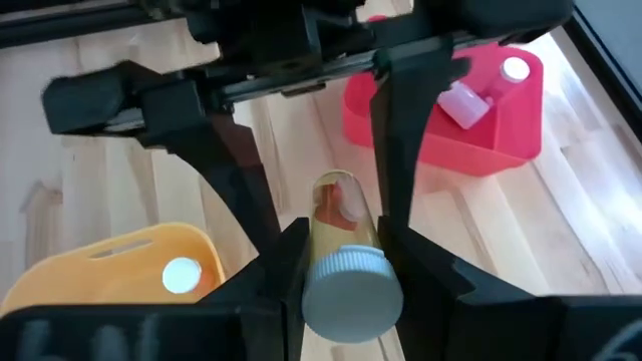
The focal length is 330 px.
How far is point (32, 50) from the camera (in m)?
0.380
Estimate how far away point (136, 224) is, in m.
0.317
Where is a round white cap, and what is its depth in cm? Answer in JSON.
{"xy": [182, 272], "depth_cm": 24.5}
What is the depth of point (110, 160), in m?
0.338
